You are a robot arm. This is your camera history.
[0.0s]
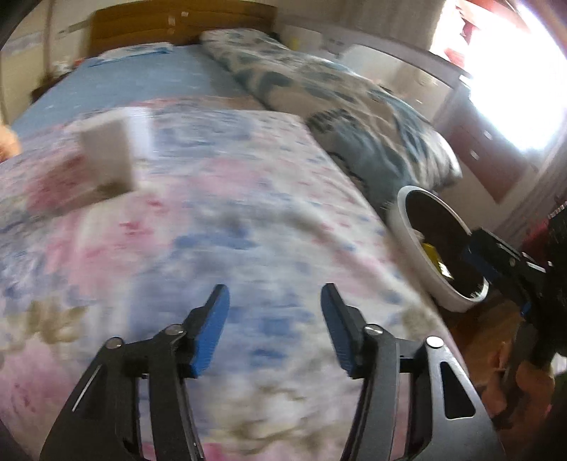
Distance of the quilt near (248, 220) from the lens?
about 7.5 inches

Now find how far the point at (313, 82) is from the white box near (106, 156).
about 25.3 inches

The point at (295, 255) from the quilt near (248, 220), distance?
about 2.0 inches

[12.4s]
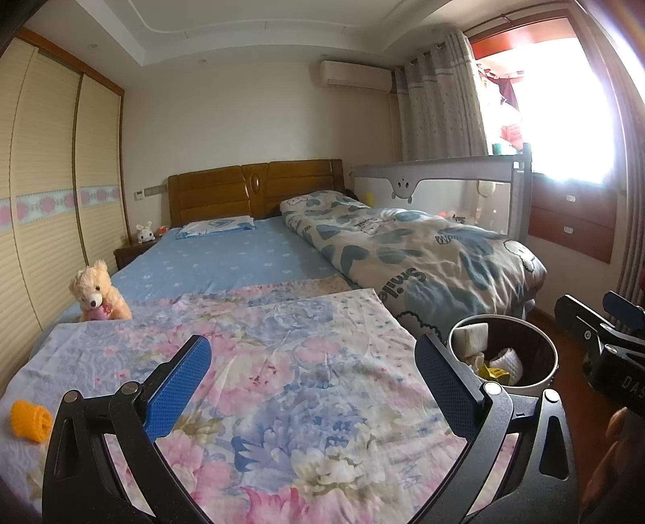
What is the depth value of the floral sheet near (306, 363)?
about 13.6 inches

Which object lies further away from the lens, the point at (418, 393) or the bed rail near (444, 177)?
the bed rail near (444, 177)

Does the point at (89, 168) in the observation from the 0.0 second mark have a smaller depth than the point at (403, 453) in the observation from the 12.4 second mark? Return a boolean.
true

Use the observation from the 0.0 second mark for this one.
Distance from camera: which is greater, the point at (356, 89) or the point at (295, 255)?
the point at (356, 89)

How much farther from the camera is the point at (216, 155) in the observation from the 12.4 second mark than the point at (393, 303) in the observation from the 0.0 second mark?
79.3 inches

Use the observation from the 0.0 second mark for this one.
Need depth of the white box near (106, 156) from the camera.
about 5.3 inches

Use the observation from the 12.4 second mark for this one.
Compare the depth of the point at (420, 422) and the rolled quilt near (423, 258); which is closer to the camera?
the point at (420, 422)

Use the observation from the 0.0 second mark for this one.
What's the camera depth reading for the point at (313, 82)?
about 21.9 inches

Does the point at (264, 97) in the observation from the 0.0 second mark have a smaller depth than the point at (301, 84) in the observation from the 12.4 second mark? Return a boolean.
true

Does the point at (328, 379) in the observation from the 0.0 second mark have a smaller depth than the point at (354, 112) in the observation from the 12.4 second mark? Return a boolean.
true

